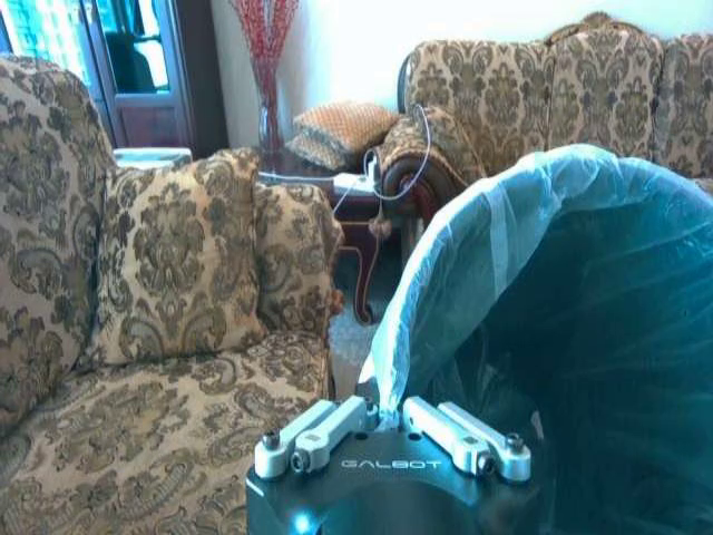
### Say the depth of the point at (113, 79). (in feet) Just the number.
6.1

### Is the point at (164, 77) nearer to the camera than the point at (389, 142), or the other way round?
point at (389, 142)

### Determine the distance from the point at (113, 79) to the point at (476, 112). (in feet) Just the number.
6.2

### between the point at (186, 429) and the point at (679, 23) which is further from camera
point at (679, 23)

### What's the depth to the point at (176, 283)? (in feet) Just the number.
2.8

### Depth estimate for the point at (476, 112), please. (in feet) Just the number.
6.0

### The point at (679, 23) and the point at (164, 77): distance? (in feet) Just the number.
8.9

